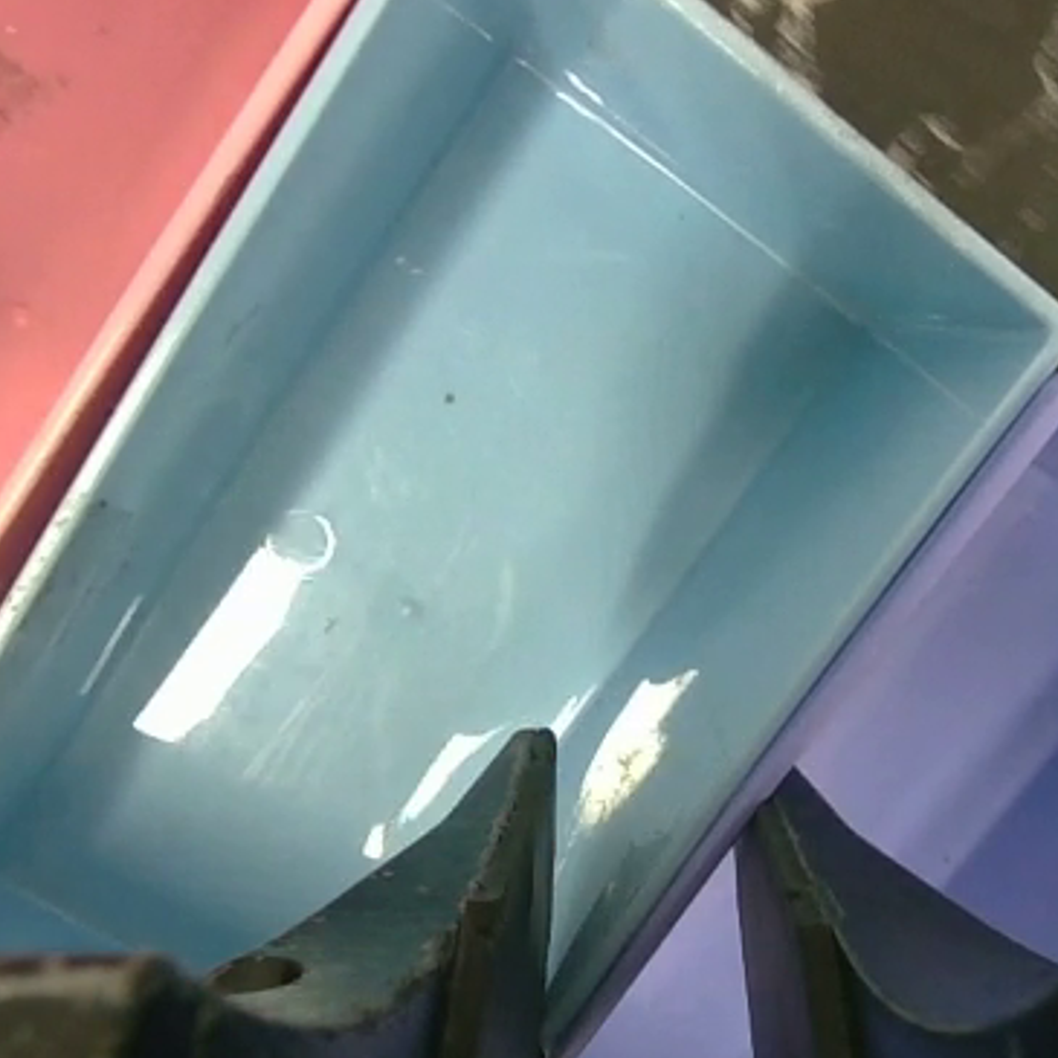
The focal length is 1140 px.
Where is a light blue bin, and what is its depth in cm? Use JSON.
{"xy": [575, 372], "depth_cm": 18.1}
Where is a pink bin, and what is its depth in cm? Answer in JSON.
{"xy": [1, 111], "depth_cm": 17.4}
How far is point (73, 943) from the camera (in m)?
0.182
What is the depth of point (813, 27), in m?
0.199
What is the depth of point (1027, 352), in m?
0.121
